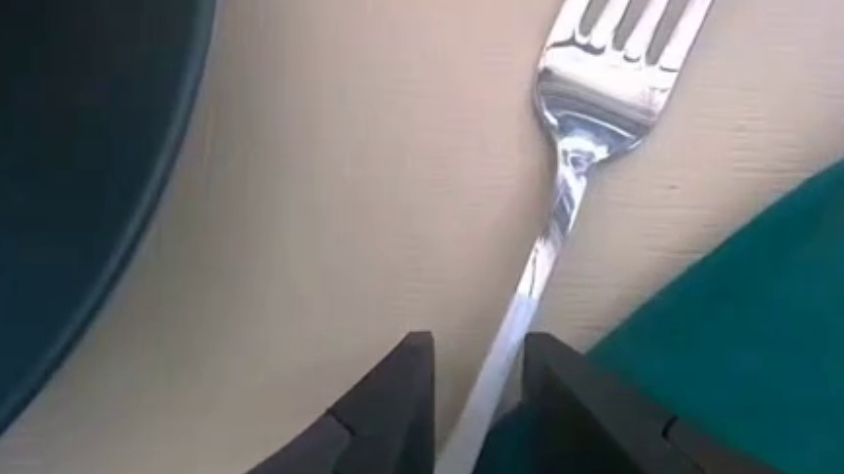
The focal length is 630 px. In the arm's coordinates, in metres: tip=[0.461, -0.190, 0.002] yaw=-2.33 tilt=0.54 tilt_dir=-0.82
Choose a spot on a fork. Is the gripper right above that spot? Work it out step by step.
Fork: pixel (601, 90)
Where the gripper would land: (472, 374)
Gap right in the image ~ 0.025 m
Gap up in the image ~ 0.053 m
Image right, in the arm's axes = (cos(yaw), sin(yaw)) = (cos(-2.33), sin(-2.33)) = (-0.688, -0.725)
Image up, in the arm's axes = (-sin(yaw), cos(yaw)) = (0.725, -0.688)
Move = gap right * image right + gap up * image up = 0.025 * (-0.688, -0.725) + 0.053 * (0.725, -0.688) = (0.021, -0.055) m
Goal = tip + move = (0.461, -0.190) + (0.021, -0.055) = (0.482, -0.245) m
Distance to move = sqrt(0.021**2 + (-0.055)**2) = 0.059 m
Lined up (within 0.02 m)? 0.059 >= 0.02, so no
